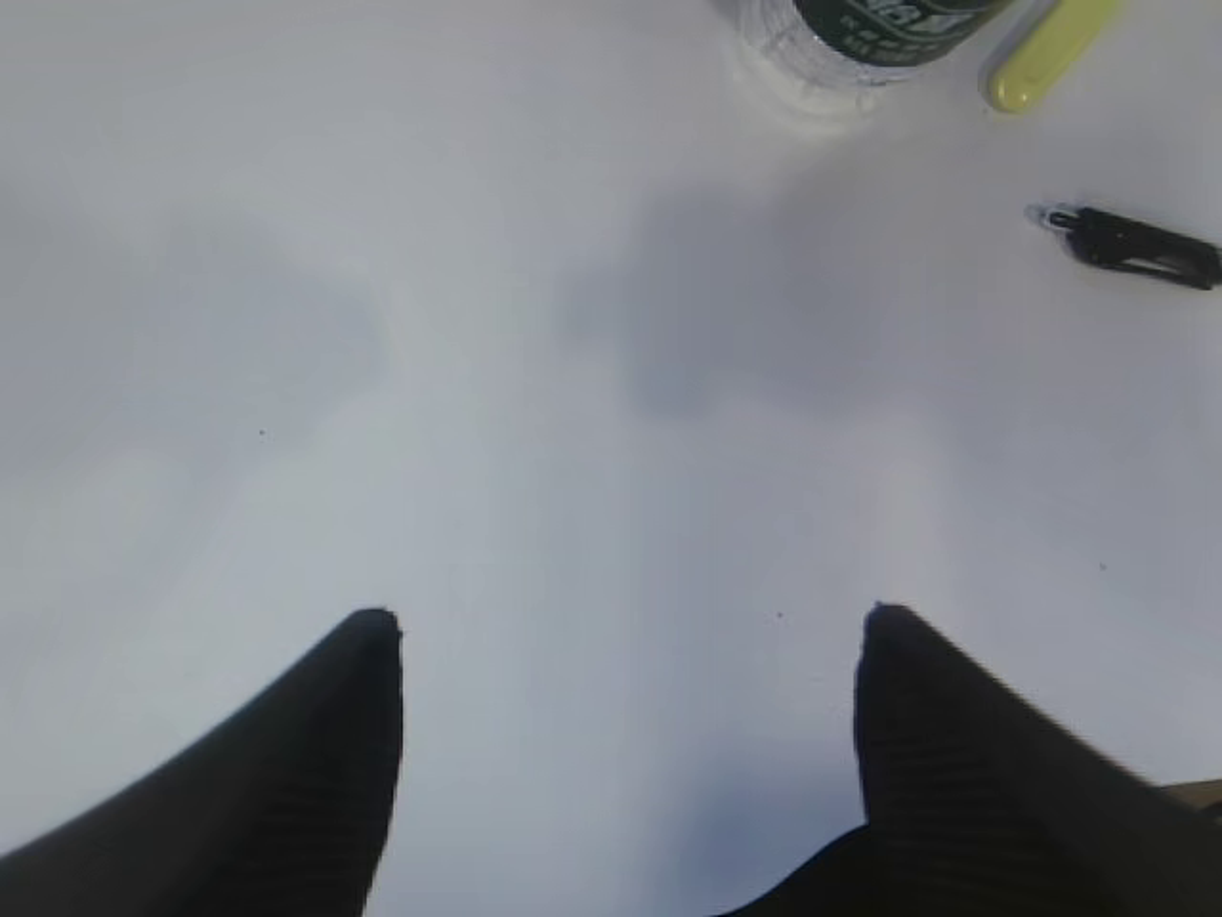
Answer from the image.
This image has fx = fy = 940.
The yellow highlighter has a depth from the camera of 0.285 meters.
